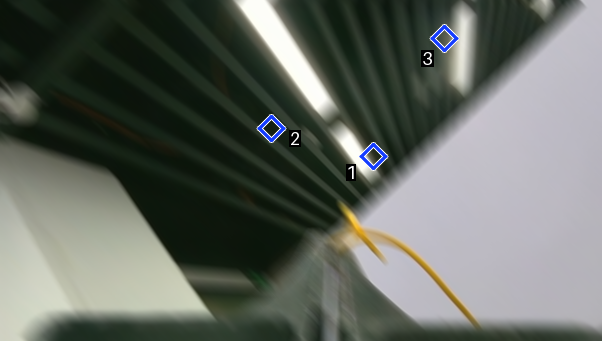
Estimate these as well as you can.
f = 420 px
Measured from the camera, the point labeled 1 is 3.37 metres away.
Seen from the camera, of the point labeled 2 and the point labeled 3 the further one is the point labeled 3.
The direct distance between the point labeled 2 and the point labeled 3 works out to 1.44 metres.
